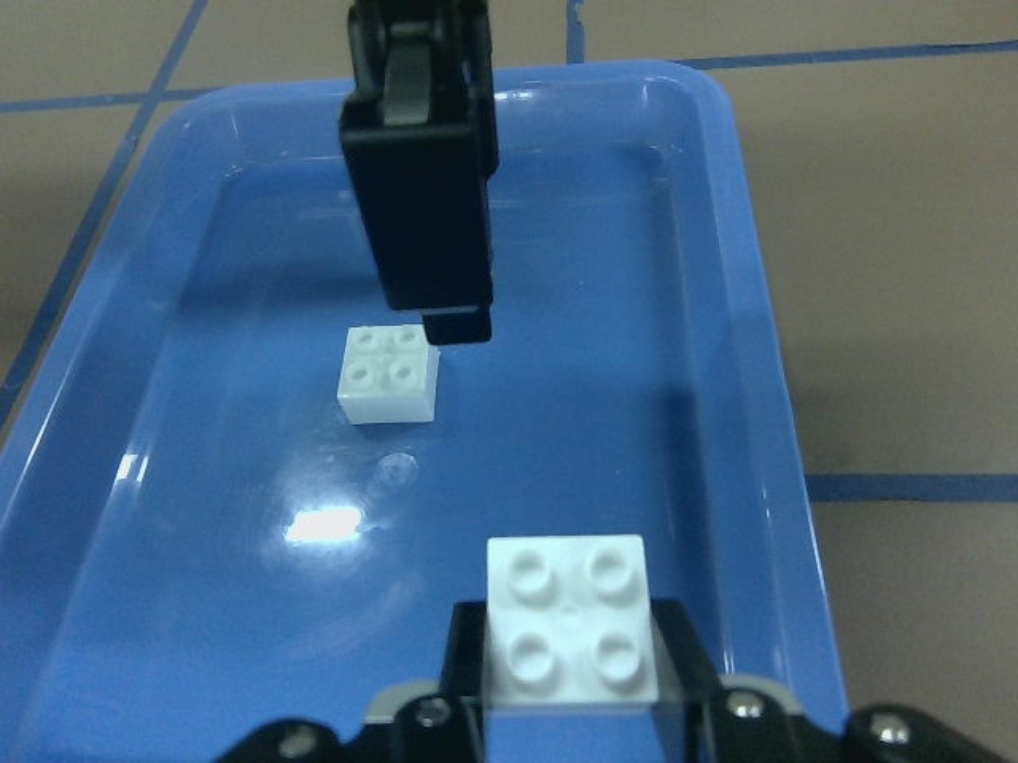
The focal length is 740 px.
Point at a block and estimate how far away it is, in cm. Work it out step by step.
Position in the image: (570, 636)
Opposite edges: (567, 535), (572, 704)
Span in pixels = sqrt((572 - 567)^2 + (704 - 535)^2) = 169 px
True span: about 3.1 cm
Distance = focal length * true span / span in pixels = 740 * 3.1 / 169 = 13.6 cm
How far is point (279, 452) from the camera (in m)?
0.277
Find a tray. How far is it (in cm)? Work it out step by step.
Position in the image: (231, 560)
Opposite edges: (11, 432), (786, 392)
Span in pixels = sqrt((786 - 11)^2 + (432 - 392)^2) = 776 px
True span: about 26.4 cm
Distance = focal length * true span / span in pixels = 740 * 26.4 / 776 = 25.2 cm
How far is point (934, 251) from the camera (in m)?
0.301
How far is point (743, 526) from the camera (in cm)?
23.0
